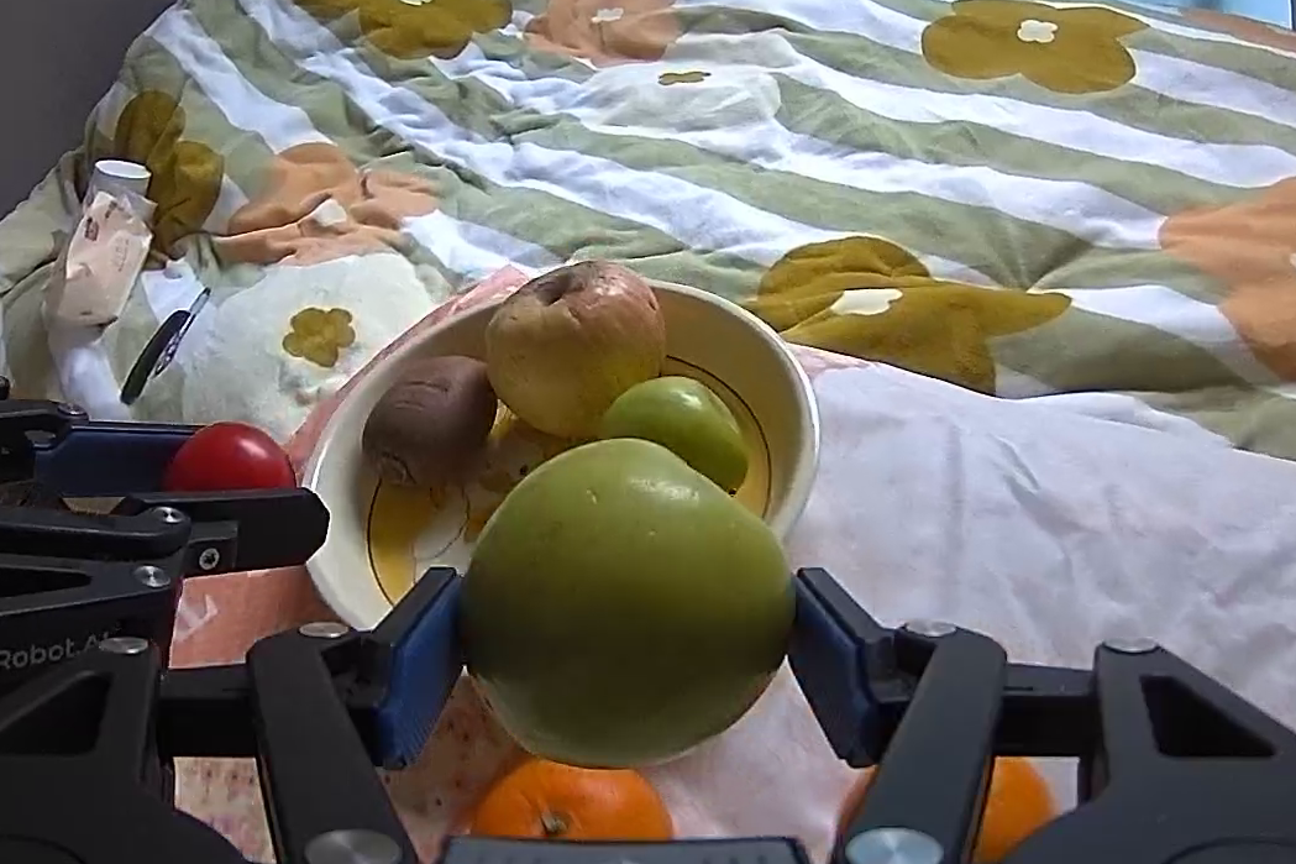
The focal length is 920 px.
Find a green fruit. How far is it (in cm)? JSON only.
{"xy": [624, 614], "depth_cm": 11.8}
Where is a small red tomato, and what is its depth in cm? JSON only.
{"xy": [226, 453], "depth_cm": 20.4}
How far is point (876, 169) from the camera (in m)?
0.847
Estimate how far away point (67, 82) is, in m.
1.092
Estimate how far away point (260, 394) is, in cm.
74.8
